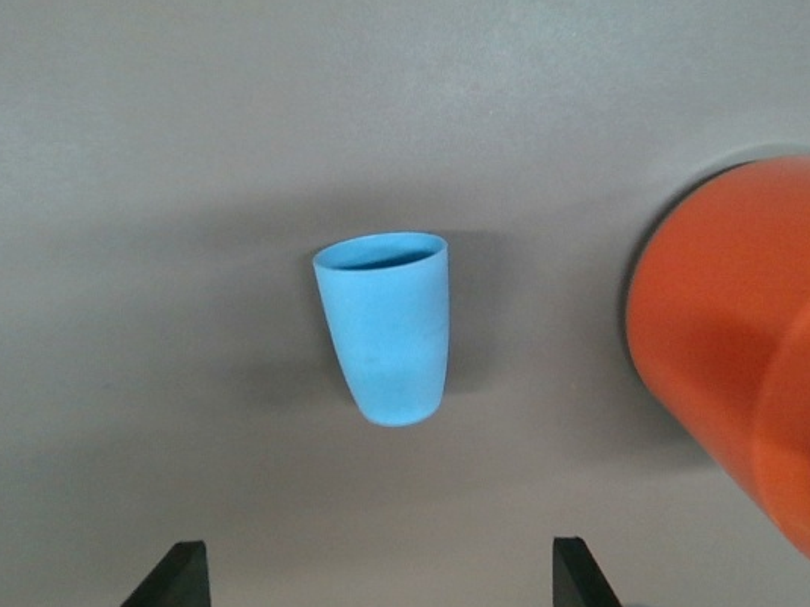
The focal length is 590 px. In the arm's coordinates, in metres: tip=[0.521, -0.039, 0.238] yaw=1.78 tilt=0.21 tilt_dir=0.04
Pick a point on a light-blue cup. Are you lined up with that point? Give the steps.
Light-blue cup: pixel (383, 288)
Where the gripper would land: (407, 345)
Gap right in the image ≈ -0.012 m
Gap up in the image ≈ 0.034 m
Image right, in the arm's axes = (cos(yaw), sin(yaw)) = (cos(1.78), sin(1.78)) = (-0.208, 0.978)
Image up, in the arm's axes = (-sin(yaw), cos(yaw)) = (-0.978, -0.208)
Move = gap right * image right + gap up * image up = -0.012 * (-0.208, 0.978) + 0.034 * (-0.978, -0.208) = (-0.031, -0.019) m
Goal = tip + move = (0.521, -0.039) + (-0.031, -0.019) = (0.490, -0.058) m
Distance to move = sqrt((-0.031)^2 + (-0.019)^2) = 0.036 m
Lined up (within 0.02 m)? 0.036 >= 0.02, so no
